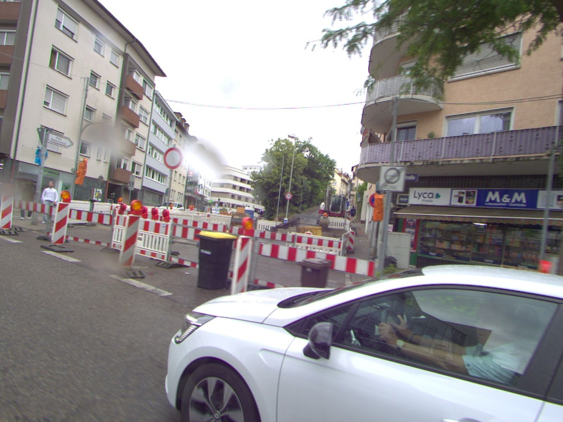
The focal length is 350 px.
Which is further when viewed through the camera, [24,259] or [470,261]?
[470,261]

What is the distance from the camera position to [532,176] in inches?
477

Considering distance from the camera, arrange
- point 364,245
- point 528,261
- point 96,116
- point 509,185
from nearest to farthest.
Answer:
point 509,185 → point 528,261 → point 364,245 → point 96,116

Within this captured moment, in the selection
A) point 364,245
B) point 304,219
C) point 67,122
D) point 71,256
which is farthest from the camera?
point 304,219

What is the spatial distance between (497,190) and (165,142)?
145ft

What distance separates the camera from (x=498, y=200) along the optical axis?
12.7m

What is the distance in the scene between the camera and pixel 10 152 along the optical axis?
2383cm

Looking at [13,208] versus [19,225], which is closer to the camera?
[13,208]

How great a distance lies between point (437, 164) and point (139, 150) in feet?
111

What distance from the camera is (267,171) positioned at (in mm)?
41663

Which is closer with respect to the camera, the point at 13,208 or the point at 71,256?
the point at 71,256

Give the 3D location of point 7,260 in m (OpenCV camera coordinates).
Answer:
(-5.48, 0.95, 6.97)

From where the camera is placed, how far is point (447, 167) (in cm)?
1301

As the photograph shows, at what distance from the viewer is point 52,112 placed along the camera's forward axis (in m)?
26.6

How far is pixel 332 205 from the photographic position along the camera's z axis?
108ft

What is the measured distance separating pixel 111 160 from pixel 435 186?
97.7 ft

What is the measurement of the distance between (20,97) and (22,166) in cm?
453

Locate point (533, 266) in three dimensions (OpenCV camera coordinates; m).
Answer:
(8.64, 1.84, 11.79)

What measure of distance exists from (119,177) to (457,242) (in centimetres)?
3062

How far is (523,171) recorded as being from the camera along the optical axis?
11951 mm

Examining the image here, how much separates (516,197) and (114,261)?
13.1 metres

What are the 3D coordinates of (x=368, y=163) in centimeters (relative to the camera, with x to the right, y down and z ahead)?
(390, -204, 1554)

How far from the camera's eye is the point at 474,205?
13.3 metres
